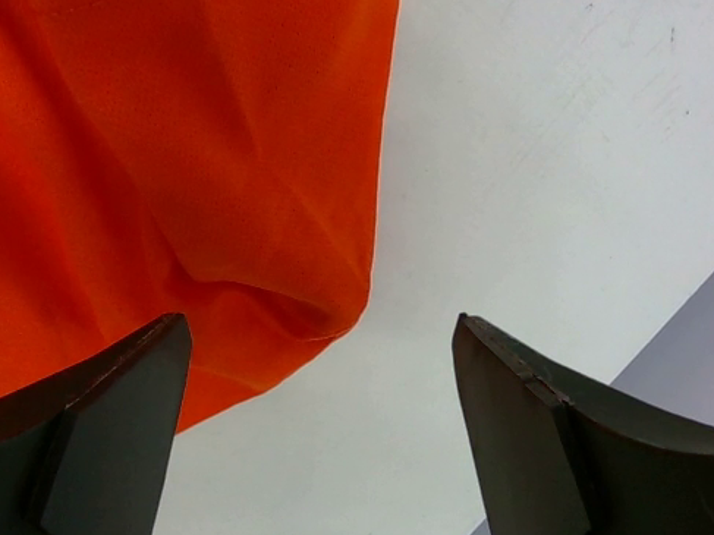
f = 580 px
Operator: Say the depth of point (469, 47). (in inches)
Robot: 8.3 inches.
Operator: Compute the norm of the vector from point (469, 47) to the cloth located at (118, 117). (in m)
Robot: 0.128 meters.
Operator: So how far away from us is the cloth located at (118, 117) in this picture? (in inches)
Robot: 5.9 inches.
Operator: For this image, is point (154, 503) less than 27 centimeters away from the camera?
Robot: Yes.
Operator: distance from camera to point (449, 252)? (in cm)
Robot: 26.4 centimeters.
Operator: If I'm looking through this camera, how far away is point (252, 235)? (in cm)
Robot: 17.9 centimeters.
